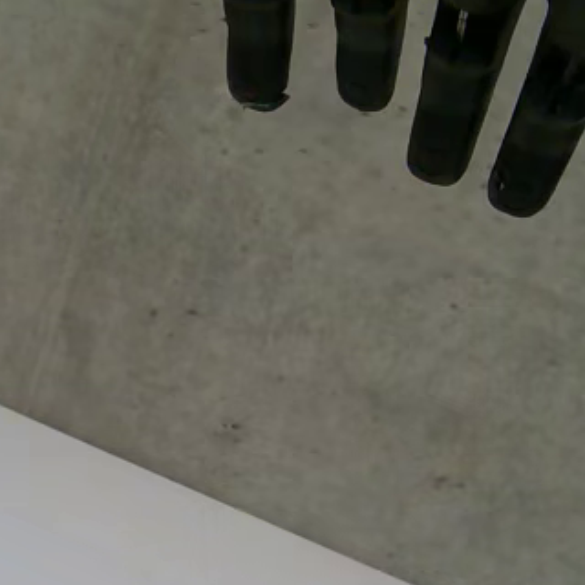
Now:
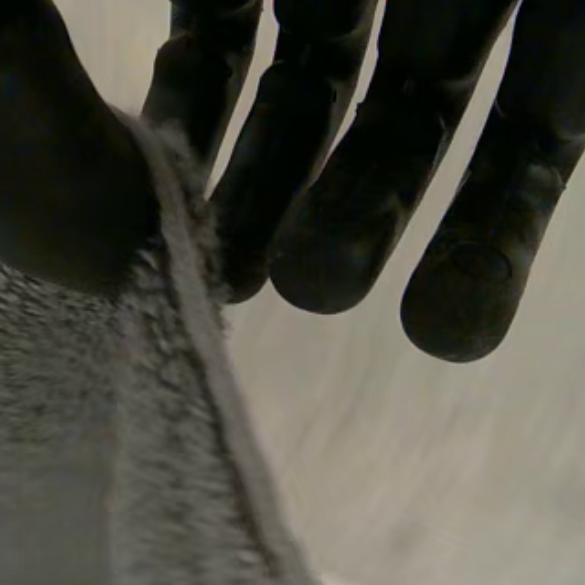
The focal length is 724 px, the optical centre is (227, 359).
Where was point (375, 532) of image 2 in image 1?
[201, 431]
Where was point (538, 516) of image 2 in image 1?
[343, 425]
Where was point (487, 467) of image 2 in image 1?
[305, 379]
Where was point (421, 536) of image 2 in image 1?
[241, 436]
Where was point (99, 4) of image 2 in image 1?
out of view
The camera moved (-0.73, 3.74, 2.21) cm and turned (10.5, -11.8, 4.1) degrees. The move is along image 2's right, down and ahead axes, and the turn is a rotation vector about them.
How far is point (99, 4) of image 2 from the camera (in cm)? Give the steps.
Match in image 1: out of view, so can't triangulate
Estimated depth ≈ 75.2 cm
